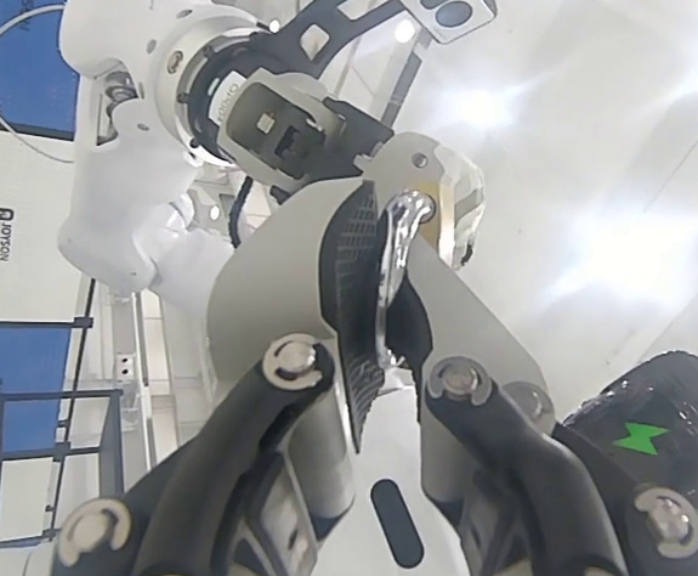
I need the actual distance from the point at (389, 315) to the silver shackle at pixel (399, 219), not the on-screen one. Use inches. approximately 0.9 in
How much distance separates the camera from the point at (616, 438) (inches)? approximately 24.1 in
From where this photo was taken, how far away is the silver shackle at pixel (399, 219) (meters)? approximately 0.128 m
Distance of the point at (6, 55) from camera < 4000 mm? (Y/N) Y
